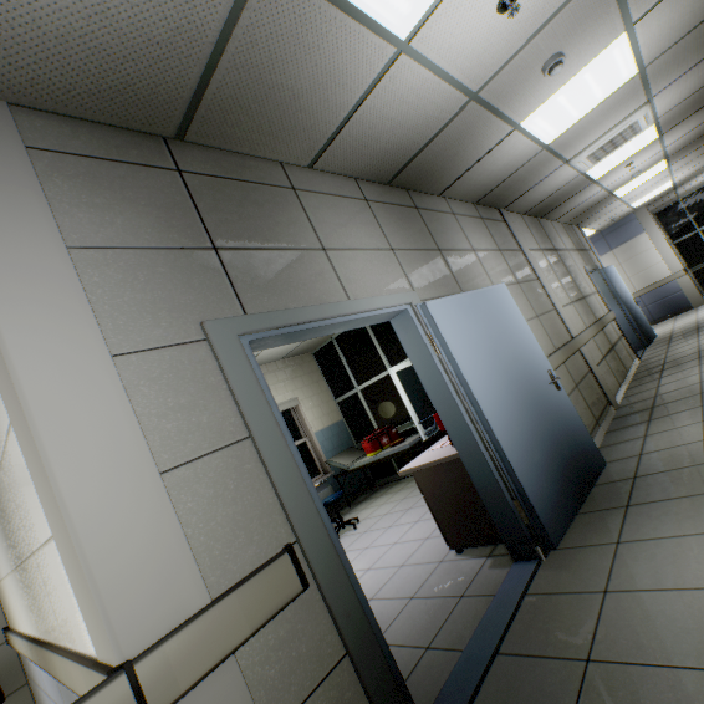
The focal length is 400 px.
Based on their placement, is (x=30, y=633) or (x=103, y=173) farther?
(x=30, y=633)

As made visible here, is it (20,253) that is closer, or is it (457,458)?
(20,253)

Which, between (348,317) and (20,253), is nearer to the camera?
(20,253)

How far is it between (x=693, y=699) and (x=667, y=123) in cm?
714

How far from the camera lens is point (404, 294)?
3.08 m

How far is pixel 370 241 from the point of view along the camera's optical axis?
10.3ft

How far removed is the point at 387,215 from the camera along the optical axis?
11.5 feet

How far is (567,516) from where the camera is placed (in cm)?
301

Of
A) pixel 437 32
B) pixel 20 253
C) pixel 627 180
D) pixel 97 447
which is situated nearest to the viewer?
pixel 97 447

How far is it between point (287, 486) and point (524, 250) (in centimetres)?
531

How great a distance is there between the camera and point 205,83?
2039 mm

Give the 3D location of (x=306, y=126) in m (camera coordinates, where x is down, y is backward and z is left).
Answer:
(-1.44, -2.59, 0.29)

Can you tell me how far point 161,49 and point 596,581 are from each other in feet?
11.7

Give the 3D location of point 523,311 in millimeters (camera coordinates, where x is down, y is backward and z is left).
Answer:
(-474, -4712, -2047)

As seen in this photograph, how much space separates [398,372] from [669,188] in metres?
10.2

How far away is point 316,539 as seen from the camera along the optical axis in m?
1.72

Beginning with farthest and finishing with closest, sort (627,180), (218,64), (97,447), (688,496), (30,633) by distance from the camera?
(627,180) → (30,633) → (688,496) → (218,64) → (97,447)

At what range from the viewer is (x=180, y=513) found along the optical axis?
4.79 ft

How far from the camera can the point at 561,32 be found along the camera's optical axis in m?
2.87

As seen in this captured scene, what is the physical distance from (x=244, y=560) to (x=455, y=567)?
7.89ft

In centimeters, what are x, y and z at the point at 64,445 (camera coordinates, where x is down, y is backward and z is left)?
(31, -131, 93)

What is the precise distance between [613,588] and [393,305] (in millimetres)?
2166

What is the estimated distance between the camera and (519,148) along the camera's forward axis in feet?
14.1
